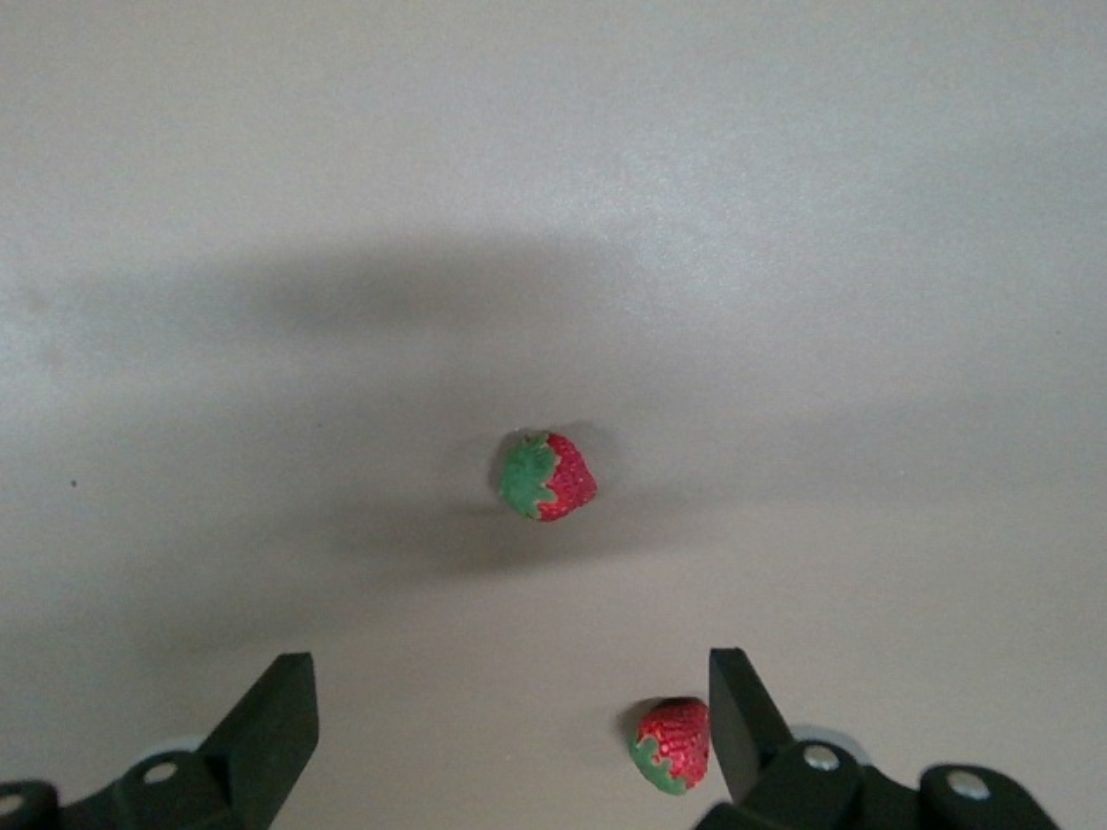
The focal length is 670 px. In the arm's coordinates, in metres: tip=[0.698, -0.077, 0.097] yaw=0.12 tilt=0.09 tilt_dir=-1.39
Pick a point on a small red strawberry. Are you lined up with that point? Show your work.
Small red strawberry: pixel (670, 751)
Where the gripper would land: (526, 516)
Offset right in the image ~ 0.055 m
Offset up in the image ~ -0.090 m
Image right, in the arm's axes = (cos(yaw), sin(yaw)) = (cos(0.12), sin(0.12)) = (0.993, 0.120)
Image up, in the arm's axes = (-sin(yaw), cos(yaw)) = (-0.120, 0.993)
Move = offset right * image right + offset up * image up = 0.055 * (0.993, 0.120) + (-0.090) * (-0.120, 0.993) = (0.065, -0.083) m
Goal = tip + move = (0.698, -0.077) + (0.065, -0.083) = (0.763, -0.160) m
Distance to move = sqrt(0.065**2 + (-0.083)**2) = 0.105 m
Lined up (within 0.02 m)? 0.105 >= 0.02, so no
